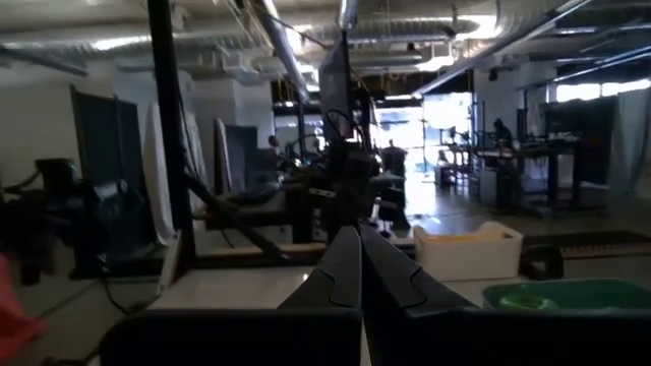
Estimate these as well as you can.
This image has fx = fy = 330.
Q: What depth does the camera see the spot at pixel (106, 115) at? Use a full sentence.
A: The distance between the lens and the spot at pixel (106, 115) is 3079 millimetres.
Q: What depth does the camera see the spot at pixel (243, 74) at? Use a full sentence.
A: The distance between the lens and the spot at pixel (243, 74) is 5056 millimetres.
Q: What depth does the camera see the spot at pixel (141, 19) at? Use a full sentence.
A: The distance between the lens and the spot at pixel (141, 19) is 3586 millimetres.
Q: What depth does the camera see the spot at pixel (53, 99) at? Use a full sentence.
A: The distance between the lens and the spot at pixel (53, 99) is 3277 millimetres.
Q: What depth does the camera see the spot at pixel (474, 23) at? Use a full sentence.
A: The distance between the lens and the spot at pixel (474, 23) is 4027 millimetres.
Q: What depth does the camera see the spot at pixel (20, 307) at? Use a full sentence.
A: The distance between the lens and the spot at pixel (20, 307) is 2243 millimetres.
